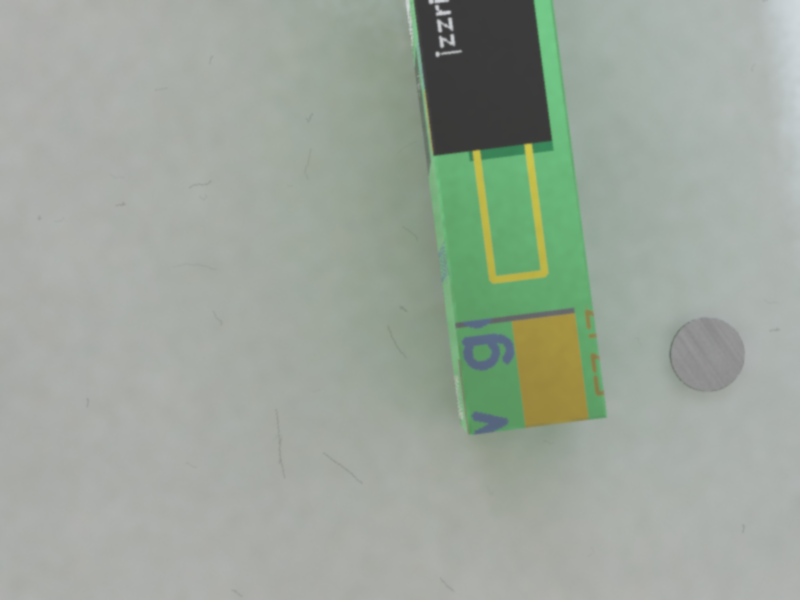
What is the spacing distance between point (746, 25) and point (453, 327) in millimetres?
145

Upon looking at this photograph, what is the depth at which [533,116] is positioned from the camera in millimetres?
553

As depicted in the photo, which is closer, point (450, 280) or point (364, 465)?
point (450, 280)

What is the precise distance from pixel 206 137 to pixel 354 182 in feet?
0.15

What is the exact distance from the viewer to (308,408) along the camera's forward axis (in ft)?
2.08

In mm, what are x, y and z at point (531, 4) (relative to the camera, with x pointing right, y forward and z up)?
(35, 554, 78)

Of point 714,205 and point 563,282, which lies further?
point 714,205

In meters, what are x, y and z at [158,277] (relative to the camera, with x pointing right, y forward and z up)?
(-0.073, 0.635, 0.007)

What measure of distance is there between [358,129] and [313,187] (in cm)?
2.2

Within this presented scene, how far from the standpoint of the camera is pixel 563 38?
2.090 ft

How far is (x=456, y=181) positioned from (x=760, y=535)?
0.16 meters

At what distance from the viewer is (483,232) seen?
552 mm

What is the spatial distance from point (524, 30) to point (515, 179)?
0.130ft

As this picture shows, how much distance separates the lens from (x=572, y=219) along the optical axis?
552 mm

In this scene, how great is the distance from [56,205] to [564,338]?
175 millimetres

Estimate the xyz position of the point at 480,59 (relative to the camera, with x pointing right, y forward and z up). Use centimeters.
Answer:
(2.1, 55.3, 6.4)

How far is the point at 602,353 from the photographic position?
24.98 inches

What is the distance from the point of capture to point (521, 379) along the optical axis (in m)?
0.55

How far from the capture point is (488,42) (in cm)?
55.4

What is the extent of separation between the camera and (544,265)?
55.2cm
